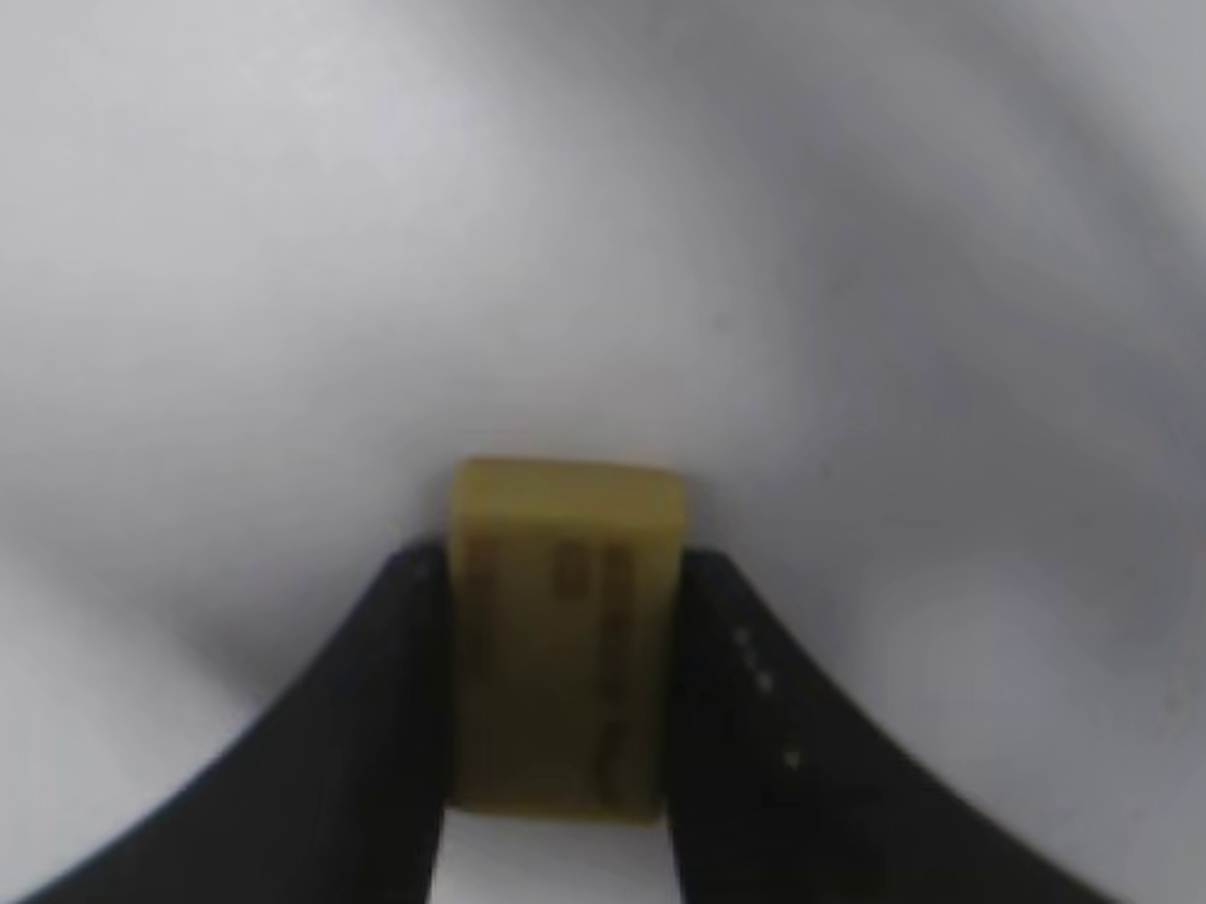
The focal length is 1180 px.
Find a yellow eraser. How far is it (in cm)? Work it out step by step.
Position in the image: (565, 548)
Edges: (545, 817), (572, 463)
Size in the image = sqrt((572 - 545)^2 + (817 - 463)^2) = 355 px
True size ≈ 3.5 cm
Distance from the camera = focal length * true size / size in the image = 1180 * 3.5 / 355 = 11.6 cm
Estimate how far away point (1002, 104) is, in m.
0.106
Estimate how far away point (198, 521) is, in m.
0.120
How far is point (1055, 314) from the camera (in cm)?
11.1
